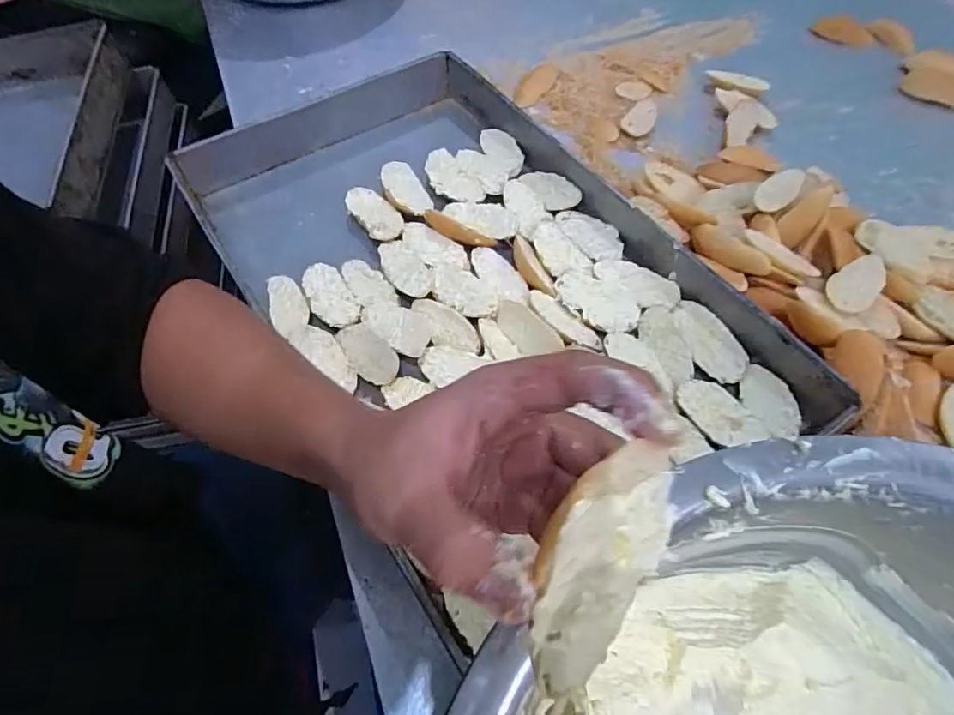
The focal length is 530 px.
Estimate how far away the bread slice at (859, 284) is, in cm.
49.2
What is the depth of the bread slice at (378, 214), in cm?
59.4
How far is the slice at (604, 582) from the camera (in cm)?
16.1
